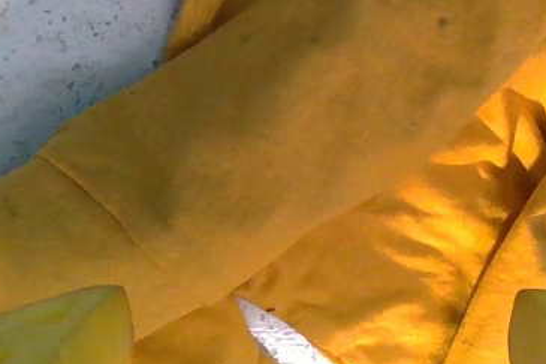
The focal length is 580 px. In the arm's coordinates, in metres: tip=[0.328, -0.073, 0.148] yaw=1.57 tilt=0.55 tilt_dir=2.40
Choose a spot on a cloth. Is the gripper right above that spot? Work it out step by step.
Cloth: pixel (406, 120)
Spot straight below the gripper: (209, 200)
Offset right in the image ≈ 0.065 m
Offset up in the image ≈ 0.022 m
Image right, in the arm's axes = (cos(yaw), sin(yaw)) = (cos(1.57), sin(1.57)) = (0.001, 1.000)
Image up, in the arm's axes = (-sin(yaw), cos(yaw)) = (-1.000, 0.001)
Move = offset right × image right + offset up × image up = 0.065 × (0.001, 1.000) + 0.022 × (-1.000, 0.001) = (-0.022, 0.065) m
New position = tip + move = (0.328, -0.073) + (-0.022, 0.065) = (0.306, -0.008) m
Length of the move = √((-0.022)² + 0.065²) = 0.069 m
Lined up (within 0.02 m)? 0.069 ≥ 0.02, so no
